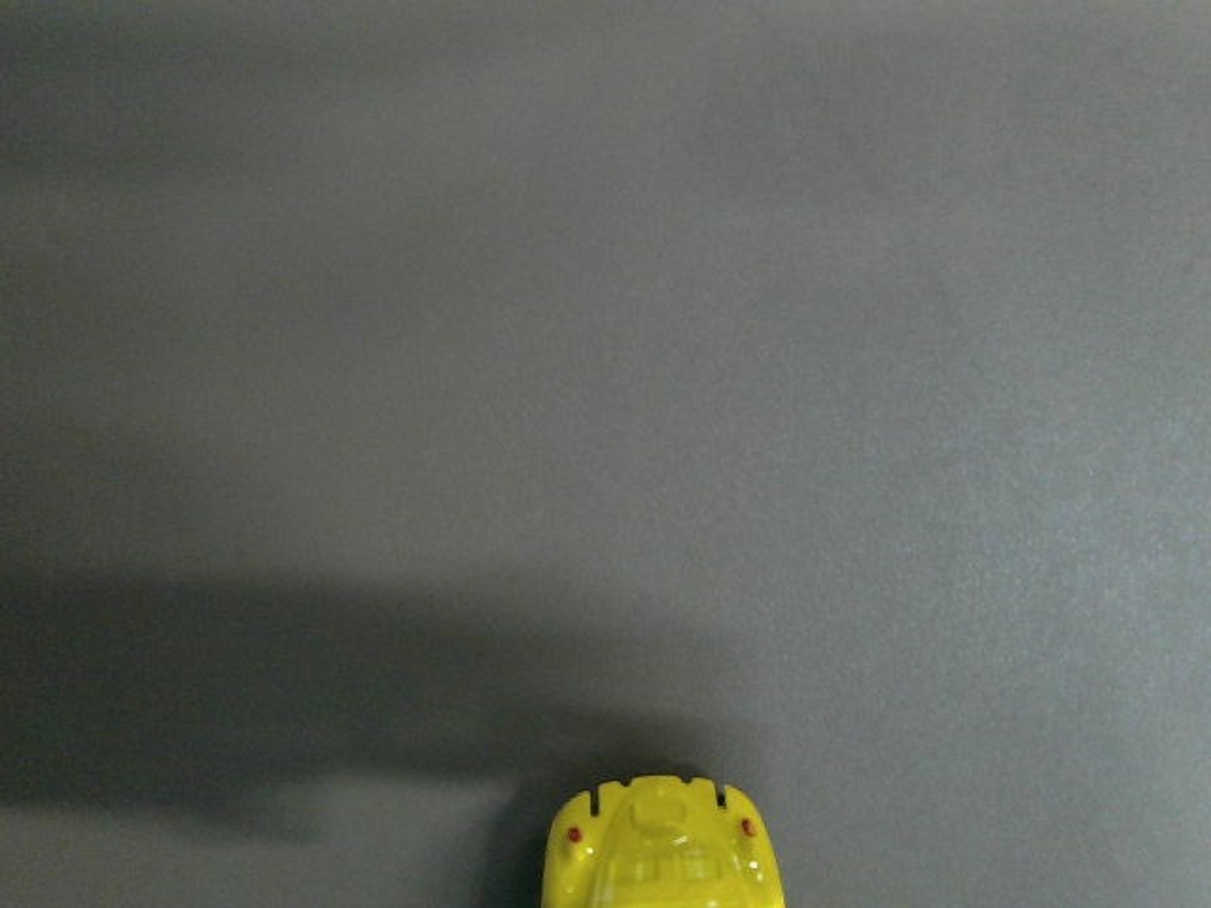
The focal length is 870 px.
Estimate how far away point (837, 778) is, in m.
0.19
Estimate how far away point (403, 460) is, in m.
0.18
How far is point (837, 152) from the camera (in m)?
0.18
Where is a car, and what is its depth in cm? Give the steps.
Location: (653, 840)
Endpoints: (547, 841), (769, 841)
Size in pixels = 769 − 547 = 222 px
Real size ≈ 4.3 cm
Depth = focal length × real size ÷ size in pixels = 870 × 4.3 ÷ 222 = 16.9 cm
